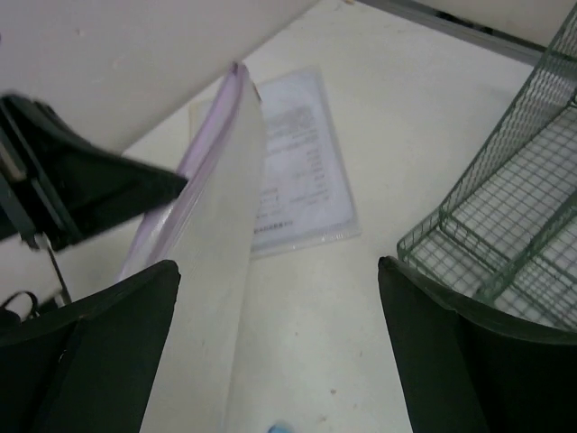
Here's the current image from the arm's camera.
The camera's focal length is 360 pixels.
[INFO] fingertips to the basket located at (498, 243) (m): 0.327
